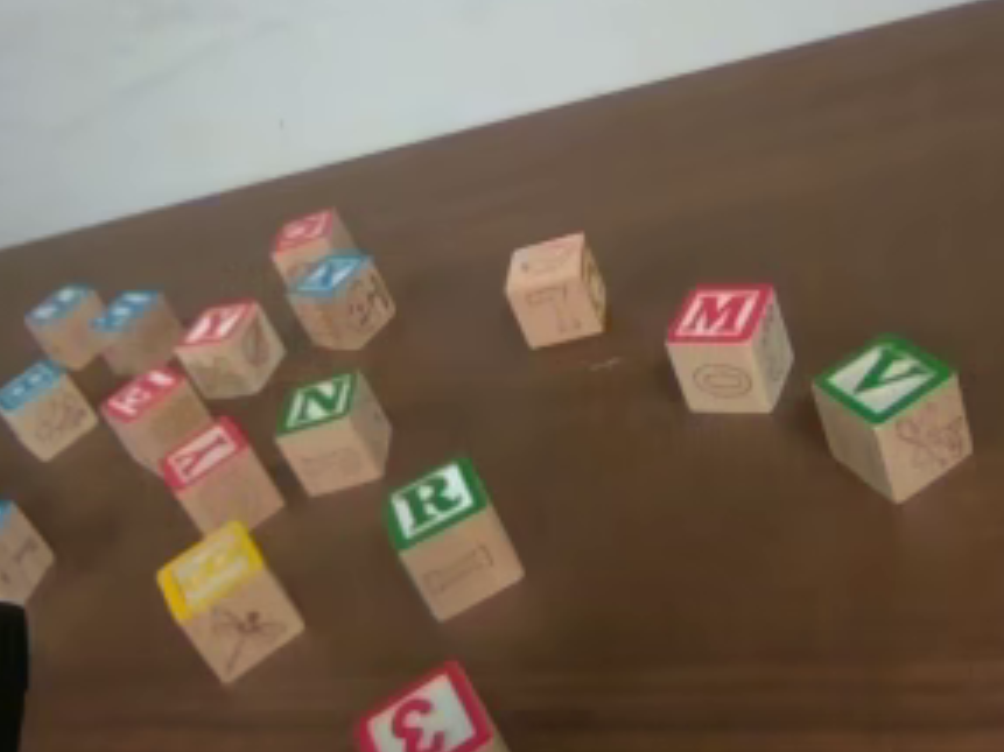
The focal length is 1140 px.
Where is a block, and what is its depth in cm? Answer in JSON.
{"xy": [893, 417], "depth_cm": 30.8}
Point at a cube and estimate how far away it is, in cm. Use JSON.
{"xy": [722, 341], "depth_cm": 36.4}
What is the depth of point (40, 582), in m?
0.435
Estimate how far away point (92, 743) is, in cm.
35.2
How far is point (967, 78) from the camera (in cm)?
51.7
